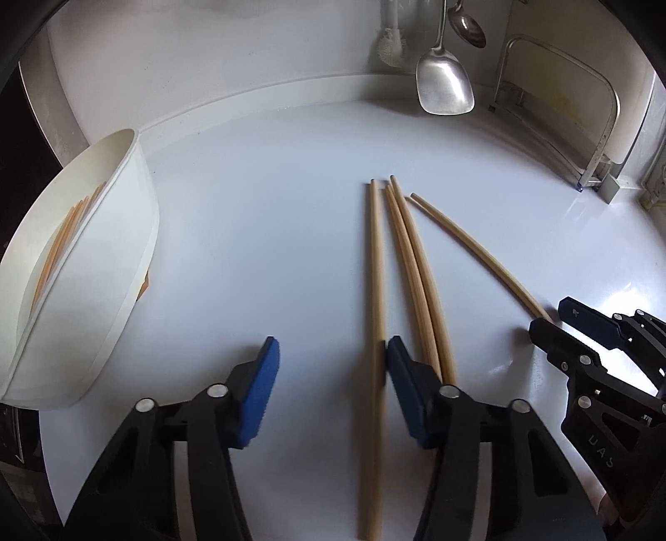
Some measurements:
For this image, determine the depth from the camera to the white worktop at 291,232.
0.172 meters
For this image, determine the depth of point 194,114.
0.265 meters
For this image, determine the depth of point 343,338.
0.133 meters
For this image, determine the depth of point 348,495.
0.089 meters
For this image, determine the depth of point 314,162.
0.215 meters
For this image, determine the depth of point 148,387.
0.118 meters
